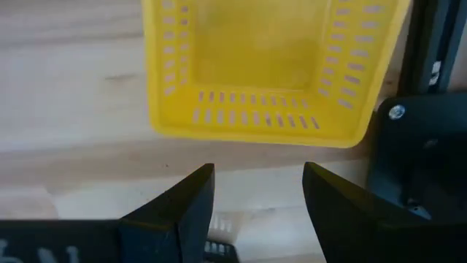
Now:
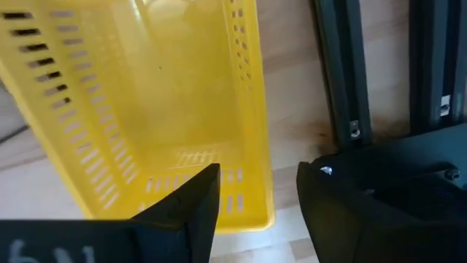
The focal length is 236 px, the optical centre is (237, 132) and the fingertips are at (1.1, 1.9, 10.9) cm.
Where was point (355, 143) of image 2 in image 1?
[430, 88]
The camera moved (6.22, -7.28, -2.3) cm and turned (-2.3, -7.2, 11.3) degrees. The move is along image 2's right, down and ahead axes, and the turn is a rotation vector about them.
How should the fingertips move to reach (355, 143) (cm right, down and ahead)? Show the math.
Same point in image 1: (430, 88)
Lens distortion: small
Corrected for the turn = (430, 88) rotated by (2.3, 7.2, -11.3) degrees = (472, 27)
Shift in x = 472 - 355 = 117 px
Pixels from centre = 472 - 237 = 235 px
Depth = (focal length * move right - pixels from centre * move ahead) / shift = (236 * 6.22 - 235 * (-2.3)) / 117 = (1467.92 - (-540.5)) / 117 = 2008.42 / 117 = 17.2 cm
Right of the camera = (x - centre x) * depth / focal length = (355 - 237) * 17.2 / 236 = 8.6 cm
Down from the camera = (y - centre y) * depth / focal length = (143 - 132) * 17.2 / 236 = 0.8 cm
Offset = (right, down, depth) - fingertips = (8.6, 0.8, 17.2) - (1.1, 1.9, 10.9) = (7.5, -1.1, 6.3) cm
Between the fingers? no
